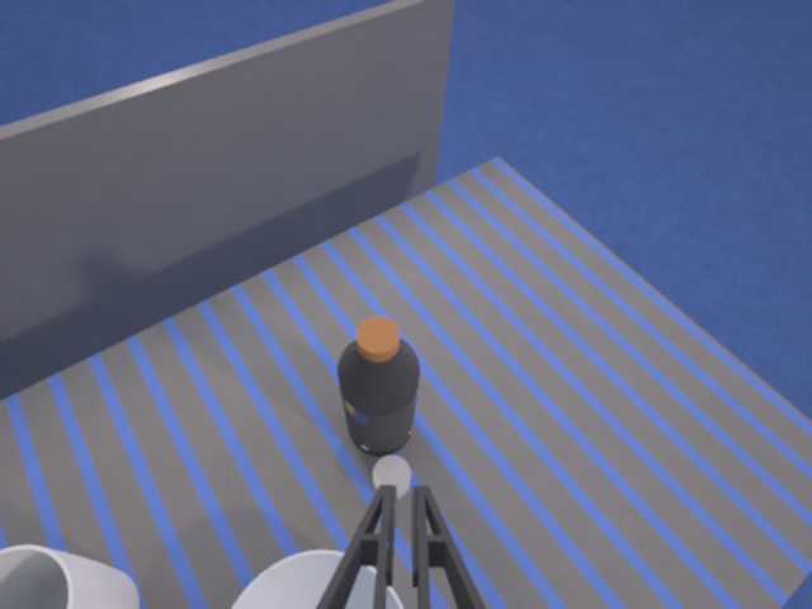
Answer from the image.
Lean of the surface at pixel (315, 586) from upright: 55°
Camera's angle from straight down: 33°
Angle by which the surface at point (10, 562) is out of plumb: 0°
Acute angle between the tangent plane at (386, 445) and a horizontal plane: 90°
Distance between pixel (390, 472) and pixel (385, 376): 13 centimeters
